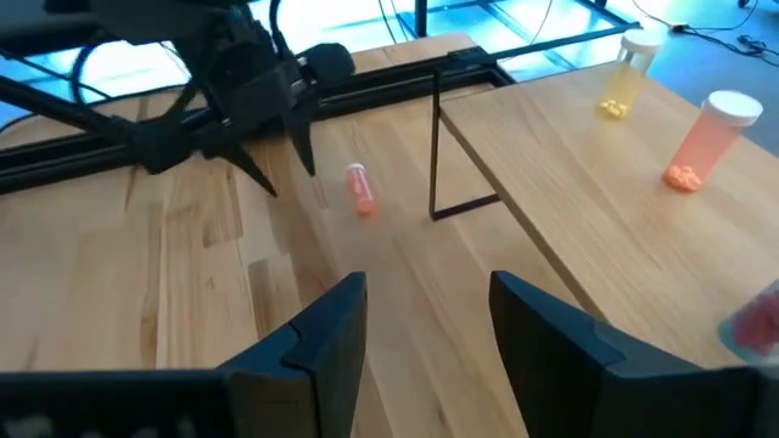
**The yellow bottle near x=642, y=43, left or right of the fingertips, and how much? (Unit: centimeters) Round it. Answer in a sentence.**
The left/right gap between the gripper fingers and the yellow bottle near x=642, y=43 measures 16 cm right.

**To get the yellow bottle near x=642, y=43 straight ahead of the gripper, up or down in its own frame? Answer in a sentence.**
For pointing at the yellow bottle near x=642, y=43, the required vertical shift in the gripper's own frame is up.

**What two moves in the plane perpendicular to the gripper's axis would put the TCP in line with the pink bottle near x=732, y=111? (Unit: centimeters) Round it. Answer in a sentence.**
The sideways and vertical offset from the gripper's axis to the pink bottle near x=732, y=111 is 18 cm right and 4 cm up.

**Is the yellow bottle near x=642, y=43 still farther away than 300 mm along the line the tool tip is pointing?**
No.

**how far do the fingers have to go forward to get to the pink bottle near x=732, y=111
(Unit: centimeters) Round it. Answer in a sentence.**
Only counting the approach direction, the pink bottle near x=732, y=111 is forward of the fingertip plane by 13 cm.

